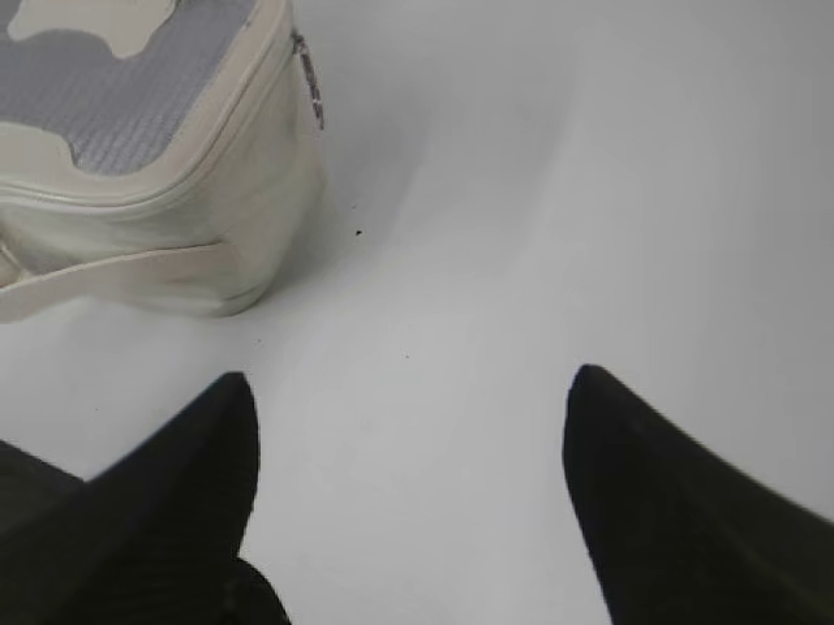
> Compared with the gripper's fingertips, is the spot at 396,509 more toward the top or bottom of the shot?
Bottom
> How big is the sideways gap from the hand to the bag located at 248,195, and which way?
0.073 m left
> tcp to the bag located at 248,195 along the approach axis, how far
Approx. 0.188 m
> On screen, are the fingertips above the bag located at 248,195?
No
